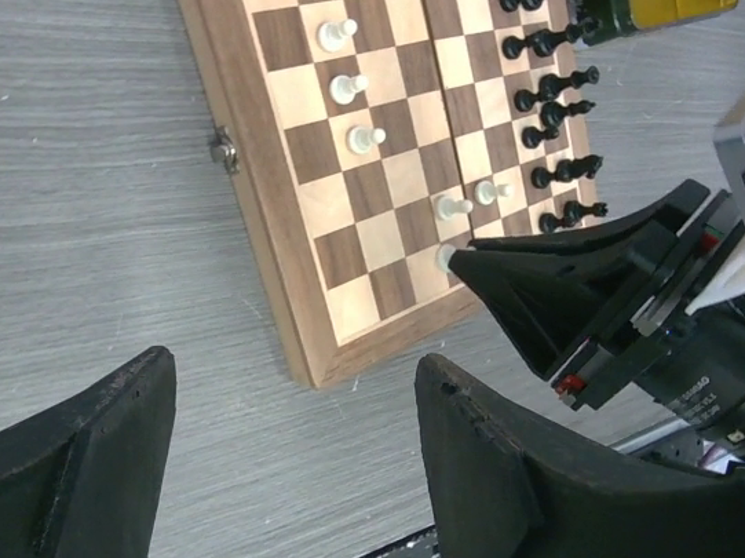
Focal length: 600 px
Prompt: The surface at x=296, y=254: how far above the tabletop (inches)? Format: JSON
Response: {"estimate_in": 1.0}

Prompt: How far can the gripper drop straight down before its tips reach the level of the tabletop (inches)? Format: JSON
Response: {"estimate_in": 7.1}

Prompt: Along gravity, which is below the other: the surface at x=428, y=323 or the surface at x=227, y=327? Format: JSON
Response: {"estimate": "surface at x=227, y=327"}

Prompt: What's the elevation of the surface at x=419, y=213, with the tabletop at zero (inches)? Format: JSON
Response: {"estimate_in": 1.0}

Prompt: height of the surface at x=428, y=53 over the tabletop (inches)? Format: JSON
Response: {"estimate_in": 1.1}

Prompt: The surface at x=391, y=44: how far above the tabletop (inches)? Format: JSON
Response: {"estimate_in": 1.1}

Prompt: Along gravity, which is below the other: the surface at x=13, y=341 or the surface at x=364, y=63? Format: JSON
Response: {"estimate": "surface at x=13, y=341"}

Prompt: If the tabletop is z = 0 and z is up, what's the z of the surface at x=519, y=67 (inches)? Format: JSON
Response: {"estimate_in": 1.0}

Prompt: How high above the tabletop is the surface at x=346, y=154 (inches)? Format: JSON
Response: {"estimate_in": 1.0}

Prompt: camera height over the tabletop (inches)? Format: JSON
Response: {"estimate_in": 12.2}

